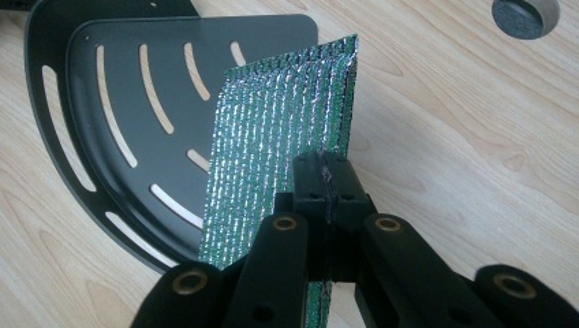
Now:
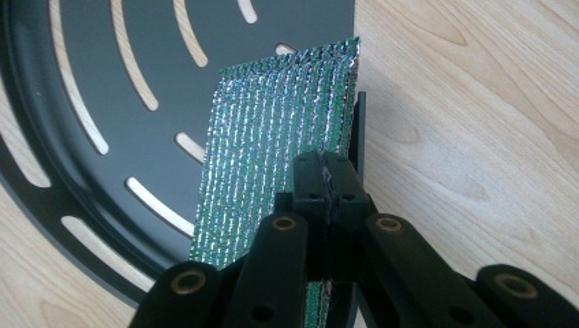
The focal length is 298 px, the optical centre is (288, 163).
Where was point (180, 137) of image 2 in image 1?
[190, 153]
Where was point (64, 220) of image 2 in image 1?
[107, 215]
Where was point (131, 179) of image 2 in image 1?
[154, 186]
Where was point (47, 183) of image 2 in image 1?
[93, 188]
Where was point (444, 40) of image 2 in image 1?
[386, 72]
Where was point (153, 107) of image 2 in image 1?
[170, 131]
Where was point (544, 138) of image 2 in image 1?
[466, 143]
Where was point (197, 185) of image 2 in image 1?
[205, 188]
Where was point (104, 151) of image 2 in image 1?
[134, 165]
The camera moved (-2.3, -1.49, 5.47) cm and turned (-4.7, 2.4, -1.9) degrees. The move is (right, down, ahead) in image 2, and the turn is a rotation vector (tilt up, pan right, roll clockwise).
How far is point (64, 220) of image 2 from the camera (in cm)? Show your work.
Same point in image 1: (107, 215)
Lens distortion: small
Without the rotation = (107, 215) rotated by (4.7, -2.4, 1.9) degrees = (90, 185)
Parallax in y = 185 - 220 = -35 px
Pixels from centre = 185 - 163 = 22 px
Depth = (focal length · move down - pixels from centre · move ahead) / parallax = (298 · (-1.49) - 22 · 5.47) / (-35) = (-444.02 - 120.34) / (-35) = -564.36 / (-35) = 16.1 cm
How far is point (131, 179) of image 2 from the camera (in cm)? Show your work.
Same point in image 1: (154, 186)
Lens distortion: small
Without the rotation = (154, 186) rotated by (4.7, -2.4, 1.9) degrees = (139, 157)
Parallax in y = 157 - 179 = -22 px
Pixels from centre = 157 - 163 = -6 px
Depth = (focal length · move down - pixels from centre · move ahead) / parallax = (298 · (-1.49) - (-6) · 5.47) / (-22) = (-444.02 - (-32.82)) / (-22) = -411.2 / (-22) = 18.7 cm
